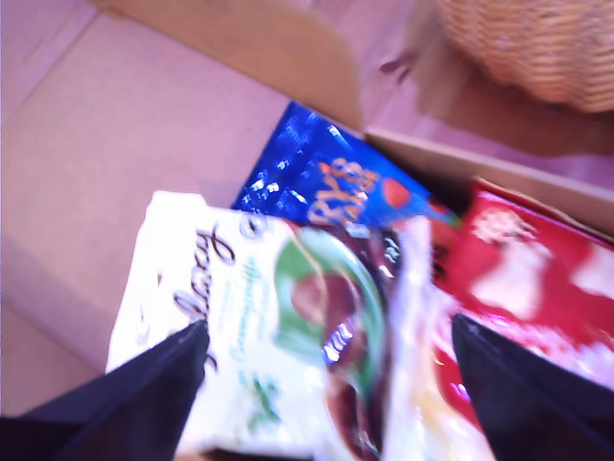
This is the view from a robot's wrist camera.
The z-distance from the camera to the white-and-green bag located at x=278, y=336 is 0.200 metres.
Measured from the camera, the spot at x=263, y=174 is 0.251 metres away.
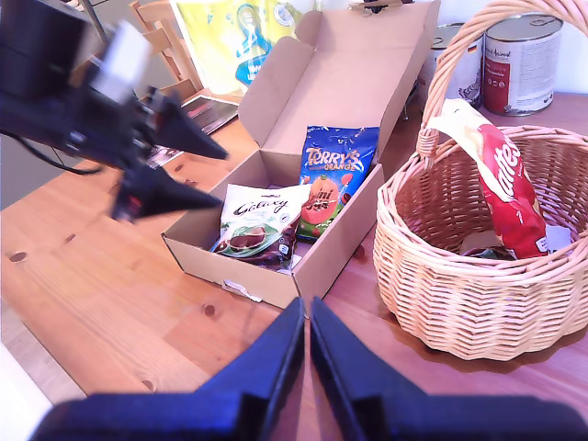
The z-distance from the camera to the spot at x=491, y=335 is 0.321 metres.
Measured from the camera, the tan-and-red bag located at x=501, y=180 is 0.317 metres away.
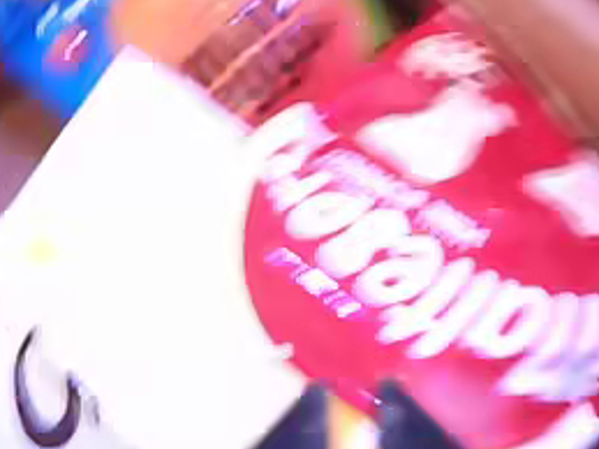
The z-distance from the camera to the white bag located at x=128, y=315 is 0.242 metres.
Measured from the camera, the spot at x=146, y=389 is 0.238 metres away.
